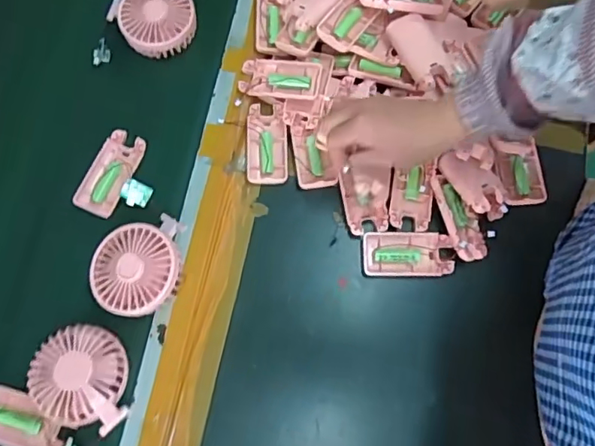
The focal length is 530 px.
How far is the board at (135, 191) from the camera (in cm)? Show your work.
Edges: (121, 187), (148, 201)
True size ≈ 3.3 cm
Size in pixels = √((148 − 121)² + (201 − 187)²) = 30 px
Depth = focal length × true size / size in pixels = 530 × 3.3 / 30 = 58.3 cm
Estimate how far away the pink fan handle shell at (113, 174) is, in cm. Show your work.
Edges: (126, 131), (83, 210)
True size ≈ 10.0 cm
Size in pixels = √((126 − 83)² + (210 − 131)²) = 90 px
Depth = focal length × true size / size in pixels = 530 × 10.0 / 90 = 58.9 cm
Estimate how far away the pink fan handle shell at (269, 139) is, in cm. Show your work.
Edges: (260, 103), (260, 185)
True size ≈ 9.5 cm
Size in pixels = 185 − 103 = 82 px
Depth = focal length × true size / size in pixels = 530 × 9.5 / 82 = 61.4 cm
